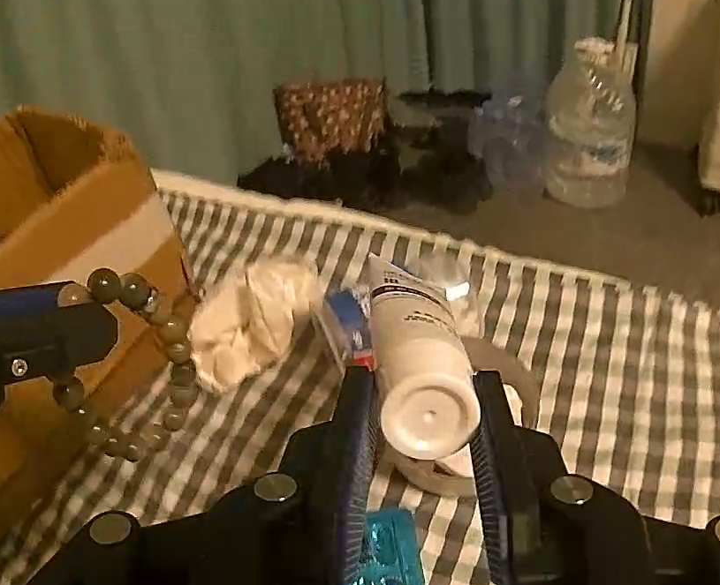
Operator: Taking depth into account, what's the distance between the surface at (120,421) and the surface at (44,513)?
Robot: 3.2 inches
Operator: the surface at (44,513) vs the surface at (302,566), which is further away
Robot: the surface at (44,513)
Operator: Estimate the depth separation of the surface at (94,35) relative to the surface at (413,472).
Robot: 25.7 inches
